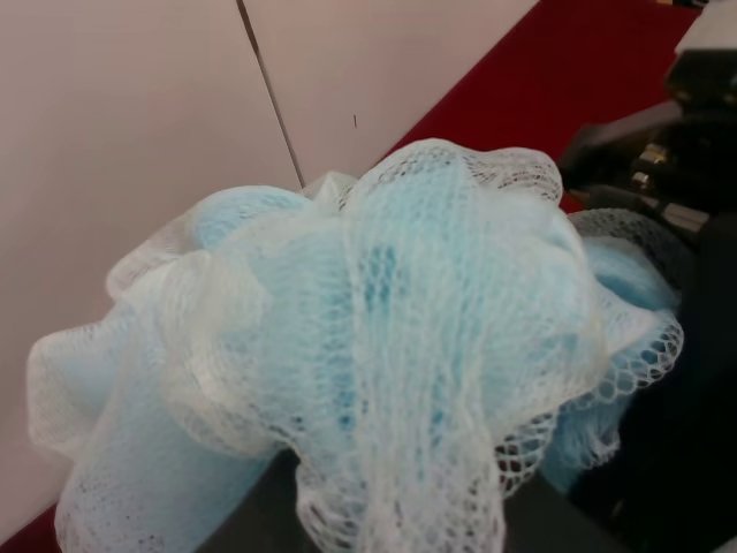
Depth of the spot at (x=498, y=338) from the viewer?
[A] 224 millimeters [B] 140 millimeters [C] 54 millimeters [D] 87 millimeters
[D]
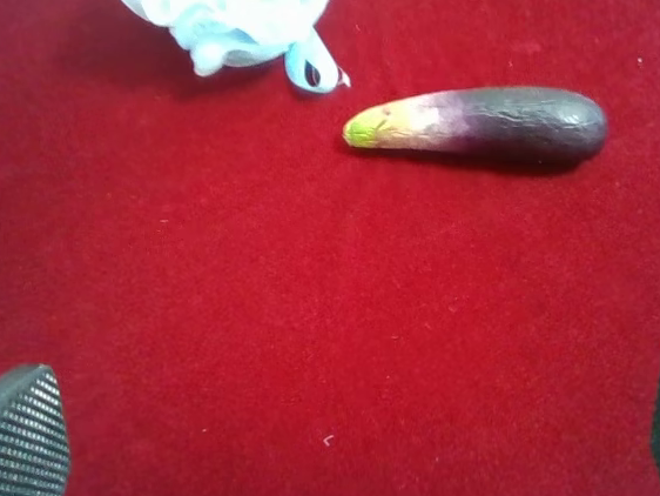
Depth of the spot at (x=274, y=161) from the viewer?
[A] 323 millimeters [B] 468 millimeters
[B]
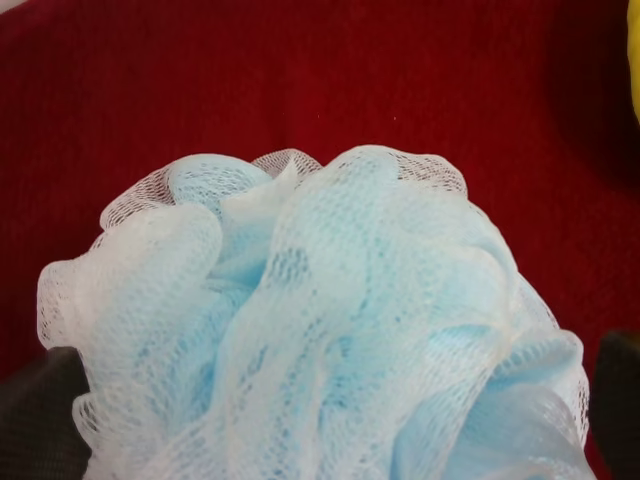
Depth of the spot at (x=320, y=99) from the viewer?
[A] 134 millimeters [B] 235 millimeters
[B]
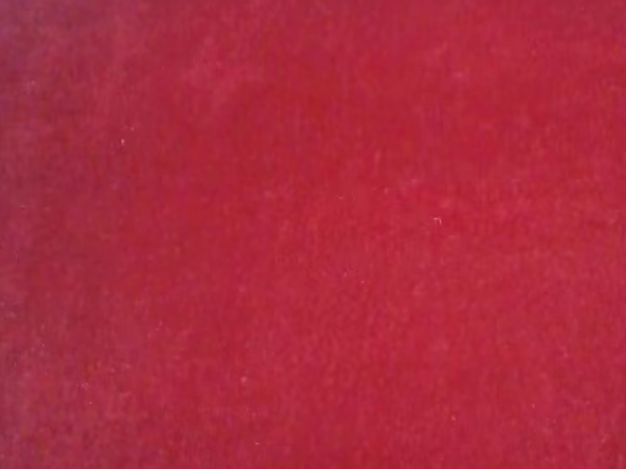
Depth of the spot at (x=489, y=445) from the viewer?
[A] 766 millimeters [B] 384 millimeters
[B]
